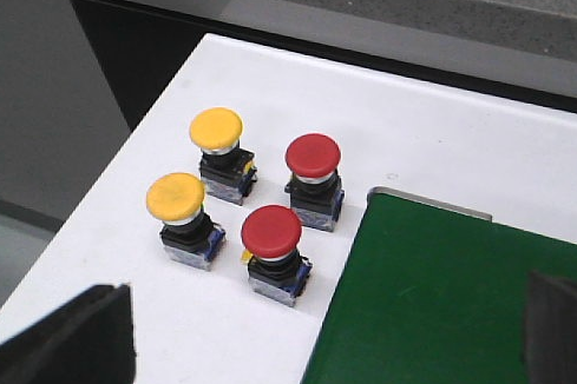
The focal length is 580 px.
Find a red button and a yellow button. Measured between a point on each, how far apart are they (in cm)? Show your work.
Red button: pixel (271, 229), depth ≈ 36.3 cm
Yellow button: pixel (177, 193), depth ≈ 38.0 cm
Difference across the image ≈ 6.7 cm
Depth difference = 38.0 - 36.3 = 1.7 cm
Distance = sqrt(difference across the image^2 + depth difference^2) = sqrt(6.7^2 + 1.7^2) = 6.9 cm
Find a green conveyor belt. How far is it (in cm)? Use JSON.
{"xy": [415, 372], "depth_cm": 31.3}
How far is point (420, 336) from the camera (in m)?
0.325
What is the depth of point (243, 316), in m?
0.410
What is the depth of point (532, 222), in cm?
44.6
